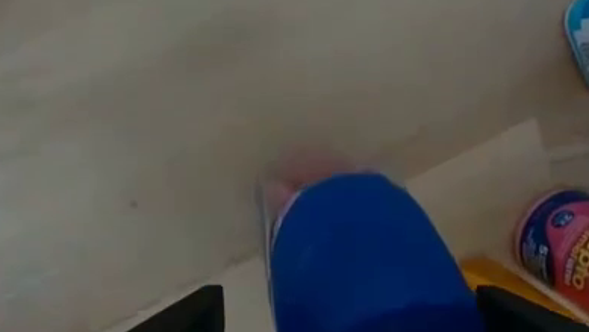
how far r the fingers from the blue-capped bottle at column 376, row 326 I estimate 1 in.
